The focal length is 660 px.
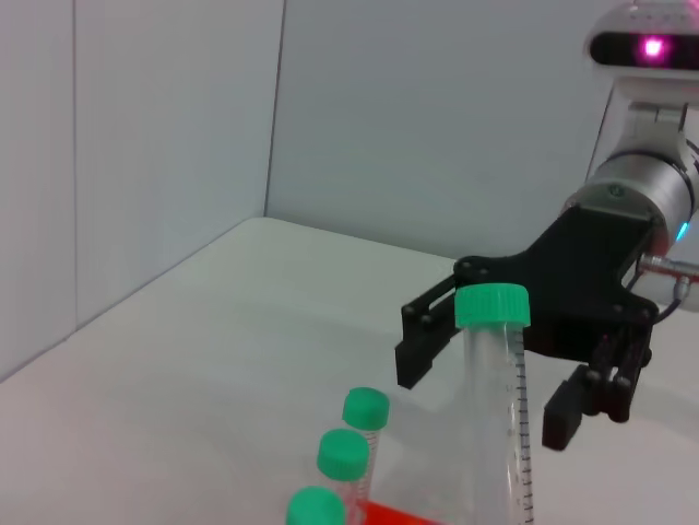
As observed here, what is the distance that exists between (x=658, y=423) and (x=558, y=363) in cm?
9.6

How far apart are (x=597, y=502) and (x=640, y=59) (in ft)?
0.912

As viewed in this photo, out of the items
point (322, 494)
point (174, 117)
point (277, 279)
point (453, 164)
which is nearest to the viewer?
point (322, 494)

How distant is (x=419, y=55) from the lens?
2.502 ft

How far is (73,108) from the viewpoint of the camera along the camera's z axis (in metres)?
0.470

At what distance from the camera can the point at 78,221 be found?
507mm

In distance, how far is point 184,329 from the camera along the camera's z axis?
565mm

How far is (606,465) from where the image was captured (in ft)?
1.574

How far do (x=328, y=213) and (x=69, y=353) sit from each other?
42.1cm

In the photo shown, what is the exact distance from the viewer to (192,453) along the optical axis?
0.424 meters

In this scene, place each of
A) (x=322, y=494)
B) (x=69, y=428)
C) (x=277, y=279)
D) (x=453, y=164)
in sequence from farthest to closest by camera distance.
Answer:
(x=453, y=164) → (x=277, y=279) → (x=69, y=428) → (x=322, y=494)

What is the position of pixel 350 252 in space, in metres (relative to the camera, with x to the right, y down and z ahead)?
(0.010, -0.016, 0.794)

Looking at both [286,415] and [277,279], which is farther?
[277,279]

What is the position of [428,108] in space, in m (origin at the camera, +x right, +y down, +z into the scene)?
(0.101, -0.183, 0.780)

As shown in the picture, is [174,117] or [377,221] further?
[377,221]

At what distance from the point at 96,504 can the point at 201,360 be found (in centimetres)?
16.6

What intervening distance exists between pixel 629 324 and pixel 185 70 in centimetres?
44.9

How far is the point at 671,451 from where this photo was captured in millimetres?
508

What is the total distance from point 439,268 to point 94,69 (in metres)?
0.449

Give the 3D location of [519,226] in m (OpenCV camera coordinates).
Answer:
(0.213, -0.046, 0.800)

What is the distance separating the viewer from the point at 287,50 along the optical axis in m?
0.802

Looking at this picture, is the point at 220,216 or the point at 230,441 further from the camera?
the point at 220,216

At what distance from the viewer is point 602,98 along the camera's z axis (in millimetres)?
727
